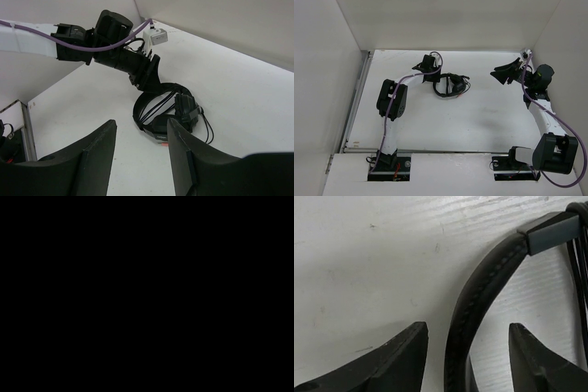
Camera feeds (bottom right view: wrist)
Within 4 cm, is the end effector aimed at the headband at pixel column 486, row 274? Return a boolean. True
